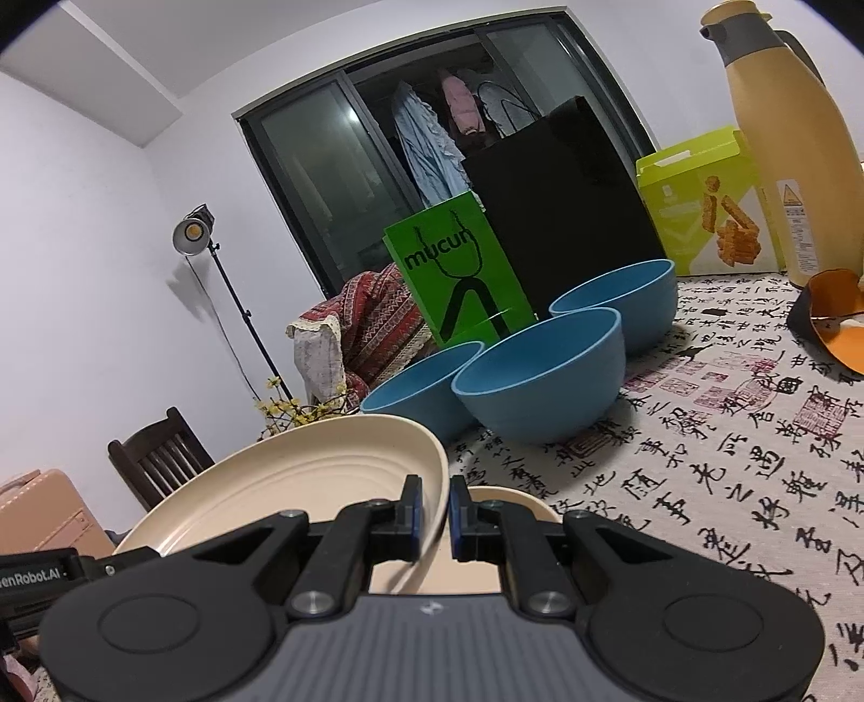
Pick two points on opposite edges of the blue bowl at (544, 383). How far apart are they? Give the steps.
Real size ≈ 12.6 cm
Edge pixels: (476, 418), (624, 344)
Apparent size = √((624 − 476)² + (418 − 344)²) = 165 px
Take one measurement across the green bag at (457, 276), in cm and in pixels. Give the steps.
Real size ≈ 18.0 cm
Edge pixels: (414, 298), (504, 252)
Apparent size = √((504 − 414)² + (298 − 252)²) = 101 px
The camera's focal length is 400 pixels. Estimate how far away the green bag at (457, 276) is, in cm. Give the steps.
Distance = focal length × real size / apparent size = 400 × 18.0 / 101 = 71.3 cm
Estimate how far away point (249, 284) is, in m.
1.89
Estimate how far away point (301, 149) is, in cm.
195.6
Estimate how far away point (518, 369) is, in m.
0.39
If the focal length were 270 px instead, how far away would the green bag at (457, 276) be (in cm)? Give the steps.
Distance = focal length × real size / apparent size = 270 × 18.0 / 101 = 48.1 cm
